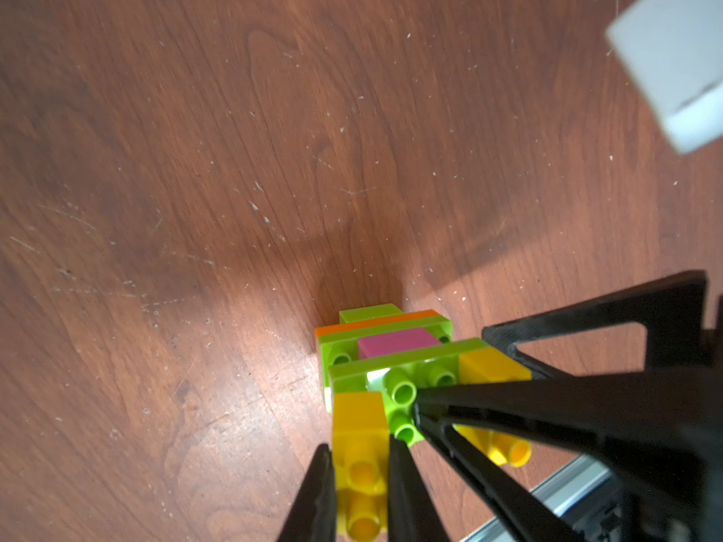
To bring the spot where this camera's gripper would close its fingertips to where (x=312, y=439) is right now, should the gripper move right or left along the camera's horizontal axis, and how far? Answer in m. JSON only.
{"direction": "left", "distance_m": 0.030}

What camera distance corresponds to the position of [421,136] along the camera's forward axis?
0.554 feet

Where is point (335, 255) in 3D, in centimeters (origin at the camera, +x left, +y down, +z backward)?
(1.4, -0.7, -16.6)

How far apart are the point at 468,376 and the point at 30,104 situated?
0.20 m

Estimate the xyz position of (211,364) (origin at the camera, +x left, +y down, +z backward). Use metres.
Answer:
(0.078, 0.046, -0.157)

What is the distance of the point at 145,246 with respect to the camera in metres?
0.14

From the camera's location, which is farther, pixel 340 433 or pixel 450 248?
pixel 450 248

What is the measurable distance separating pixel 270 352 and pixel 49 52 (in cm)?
14.8

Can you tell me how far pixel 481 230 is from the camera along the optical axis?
19.0cm

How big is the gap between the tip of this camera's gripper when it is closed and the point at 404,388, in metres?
0.03

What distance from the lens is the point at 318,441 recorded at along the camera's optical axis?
18.2cm

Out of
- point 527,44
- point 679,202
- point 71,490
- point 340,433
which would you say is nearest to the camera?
point 340,433

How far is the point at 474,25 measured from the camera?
0.17m

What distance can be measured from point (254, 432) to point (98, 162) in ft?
0.47

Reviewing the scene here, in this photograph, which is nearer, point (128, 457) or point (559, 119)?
point (128, 457)

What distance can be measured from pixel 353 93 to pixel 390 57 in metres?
0.03

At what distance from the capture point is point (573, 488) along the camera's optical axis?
263mm

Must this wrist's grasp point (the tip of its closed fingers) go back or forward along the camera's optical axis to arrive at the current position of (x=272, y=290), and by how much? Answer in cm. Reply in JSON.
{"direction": "forward", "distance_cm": 6.6}

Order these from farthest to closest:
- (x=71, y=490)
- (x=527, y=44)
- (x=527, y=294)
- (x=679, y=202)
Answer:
(x=679, y=202) → (x=527, y=294) → (x=527, y=44) → (x=71, y=490)

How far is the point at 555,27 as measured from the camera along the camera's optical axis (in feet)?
0.59

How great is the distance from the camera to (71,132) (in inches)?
4.97

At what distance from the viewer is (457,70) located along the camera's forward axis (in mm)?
168

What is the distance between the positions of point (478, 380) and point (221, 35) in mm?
171

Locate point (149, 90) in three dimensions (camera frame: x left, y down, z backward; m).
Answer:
(0.090, -0.072, -0.131)

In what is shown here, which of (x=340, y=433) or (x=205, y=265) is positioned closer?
(x=340, y=433)

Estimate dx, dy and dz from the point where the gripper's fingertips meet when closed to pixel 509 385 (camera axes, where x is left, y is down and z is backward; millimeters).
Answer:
(-45, -20, 2)

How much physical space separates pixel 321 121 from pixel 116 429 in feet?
0.58
